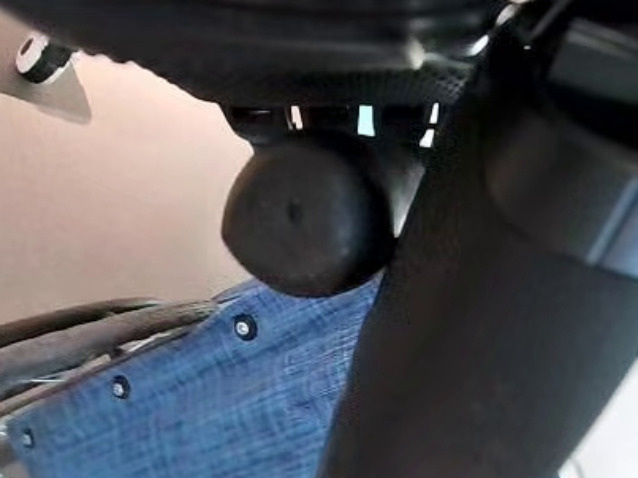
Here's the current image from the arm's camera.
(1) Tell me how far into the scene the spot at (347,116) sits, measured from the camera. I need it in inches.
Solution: ~4.5 in.
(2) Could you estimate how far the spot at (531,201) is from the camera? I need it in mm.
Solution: ~43 mm.
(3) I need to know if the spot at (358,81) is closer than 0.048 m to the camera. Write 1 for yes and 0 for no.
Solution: 0
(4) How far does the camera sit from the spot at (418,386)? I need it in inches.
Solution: ~2.2 in.
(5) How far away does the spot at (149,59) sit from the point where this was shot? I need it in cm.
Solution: ~6.6 cm.
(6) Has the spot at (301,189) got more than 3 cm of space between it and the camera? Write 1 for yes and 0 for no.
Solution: 1
